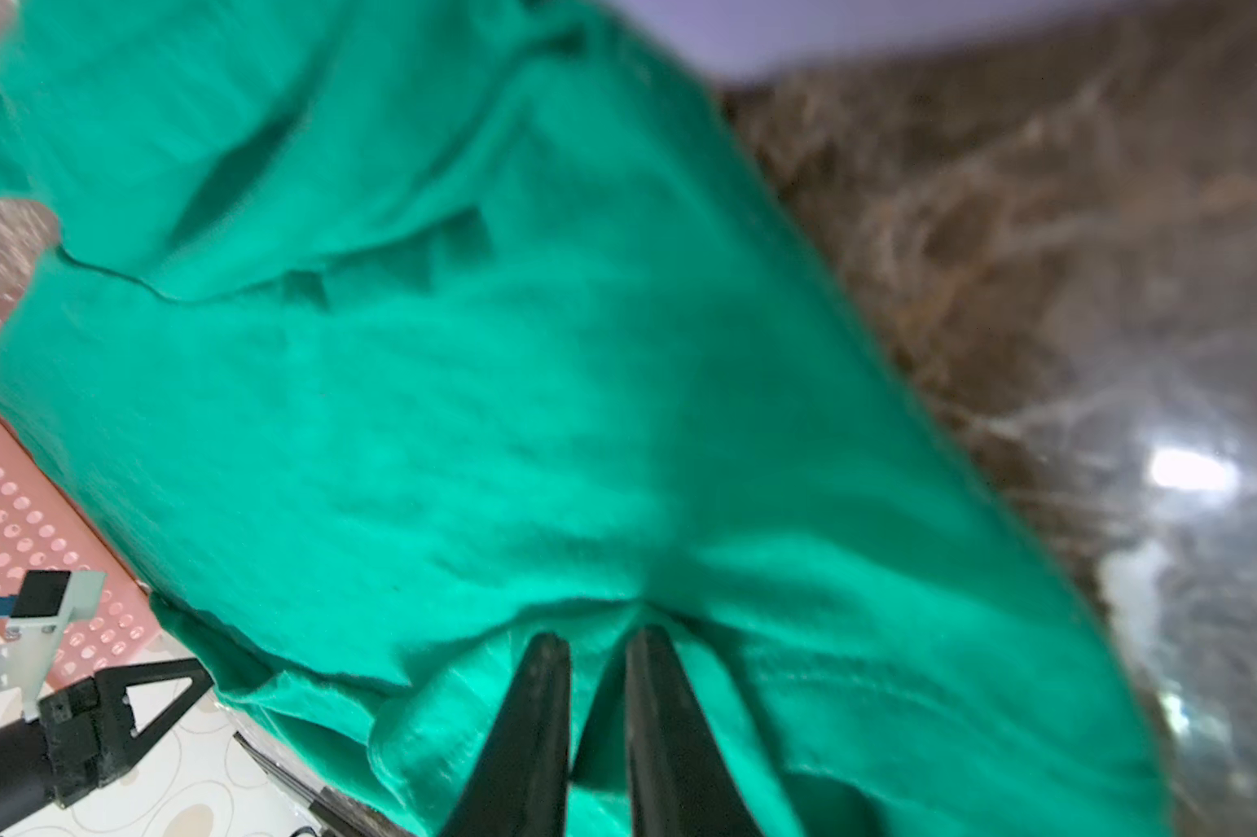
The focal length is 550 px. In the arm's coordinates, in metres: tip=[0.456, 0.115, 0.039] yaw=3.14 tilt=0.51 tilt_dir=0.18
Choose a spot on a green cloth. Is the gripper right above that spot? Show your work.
Green cloth: at (432, 360)
Going straight down, the gripper lands at: (643, 576)
Error right in the image: about -0.037 m
Error up in the image: about 0.042 m
Image right, in the arm's axes = (cos(yaw), sin(yaw)) = (cos(3.14), sin(3.14)) = (-1.000, 0.002)
Image up, in the arm's axes = (-sin(yaw), cos(yaw)) = (-0.002, -1.000)
Move = error right * image right + error up * image up = -0.037 * (-1.000, 0.002) + 0.042 * (-0.002, -1.000) = (0.037, -0.042) m
New position = tip + move = (0.456, 0.115) + (0.037, -0.042) = (0.493, 0.073) m
Distance to move = sqrt(0.037^2 + (-0.042)^2) = 0.056 m
Lined up (within 0.02 m)? 0.056 >= 0.02, so no
